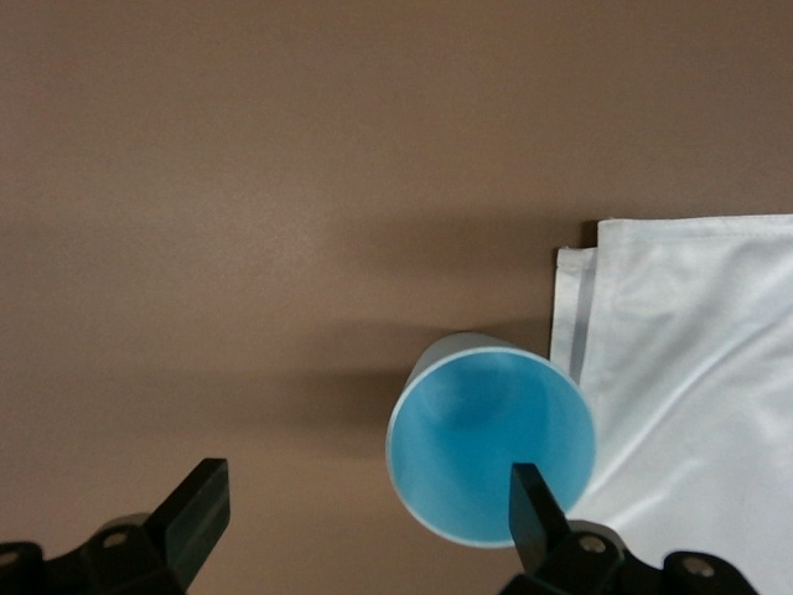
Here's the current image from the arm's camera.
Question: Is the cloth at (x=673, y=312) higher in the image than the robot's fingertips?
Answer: Yes.

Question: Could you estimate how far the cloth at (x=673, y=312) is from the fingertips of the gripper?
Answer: Distance is 7.1 in.

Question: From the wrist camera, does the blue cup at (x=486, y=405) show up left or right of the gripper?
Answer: Right, judging by the image.

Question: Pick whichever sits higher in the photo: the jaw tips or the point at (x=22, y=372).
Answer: In the photo, the point at (x=22, y=372) appears higher than the jaw tips.

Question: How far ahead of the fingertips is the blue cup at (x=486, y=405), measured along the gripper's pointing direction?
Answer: Something like 3.6 in.

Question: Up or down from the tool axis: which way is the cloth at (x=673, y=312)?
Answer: Go up.

